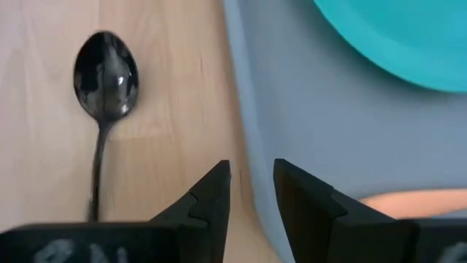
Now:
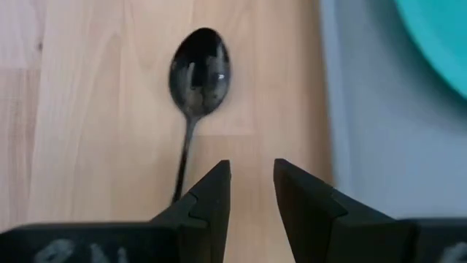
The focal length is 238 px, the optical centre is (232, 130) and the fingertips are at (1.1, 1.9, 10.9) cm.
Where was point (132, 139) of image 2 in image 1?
[43, 152]
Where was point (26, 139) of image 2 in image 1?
out of view
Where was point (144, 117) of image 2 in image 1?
[54, 128]
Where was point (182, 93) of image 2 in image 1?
[87, 100]
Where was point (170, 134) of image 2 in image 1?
[82, 143]
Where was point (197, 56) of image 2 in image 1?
[96, 61]
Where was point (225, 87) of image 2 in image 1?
[134, 89]
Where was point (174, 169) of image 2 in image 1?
[88, 178]
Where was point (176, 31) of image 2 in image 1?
[83, 36]
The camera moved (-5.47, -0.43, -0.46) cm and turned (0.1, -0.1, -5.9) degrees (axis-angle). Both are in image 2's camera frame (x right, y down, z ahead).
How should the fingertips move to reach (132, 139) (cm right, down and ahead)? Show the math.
Match in image 1: (43, 152)
Lens distortion: small
With the camera's turn undone = (43, 152) rotated by (-0.1, 0.1, 5.9) degrees = (42, 133)
Shift in x = 42 - 132 = -90 px
Pixels from centre = 42 - 232 = -190 px
Depth = (focal length * move right - pixels from centre * move ahead) / shift = (238 * (-5.47) - (-190) * (-0.46)) / (-90) = (-1301.86 - 87.4) / (-90) = -1389.26 / (-90) = 15.4 cm
Right of the camera = (x - centre x) * depth / focal length = (132 - 232) * 15.4 / 238 = -6.5 cm
Down from the camera = (y - centre y) * depth / focal length = (139 - 130) * 15.4 / 238 = 0.6 cm
Offset = (right, down, depth) - fingertips = (-6.5, 0.6, 15.4) - (1.1, 1.9, 10.9) = (-7.6, -1.3, 4.5) cm
Between the fingers? no
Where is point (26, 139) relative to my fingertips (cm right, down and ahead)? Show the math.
Match in image 1: out of view, so can't triangulate
Depth ≈ 14.2 cm
Right of the camera ≈ -12.5 cm
Down from the camera ≈ 0.6 cm
Offset = (right, down, depth) - fingertips = (-12.5, 0.6, 14.2) - (1.1, 1.9, 10.9) = (-13.6, -1.3, 3.3) cm
Between the fingers? no
